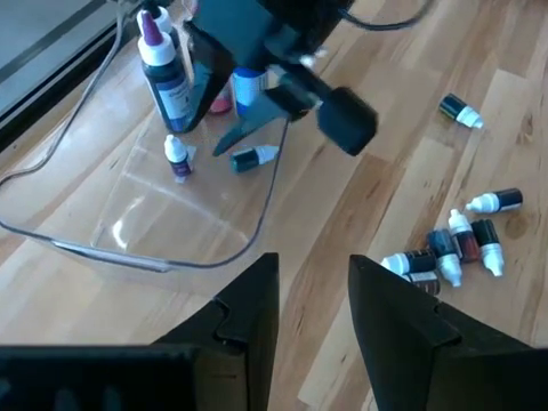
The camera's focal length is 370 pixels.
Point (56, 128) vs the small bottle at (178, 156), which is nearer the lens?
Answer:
the small bottle at (178, 156)
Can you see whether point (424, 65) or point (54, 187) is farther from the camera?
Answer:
point (424, 65)
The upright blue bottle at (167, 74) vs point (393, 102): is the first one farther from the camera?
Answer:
no
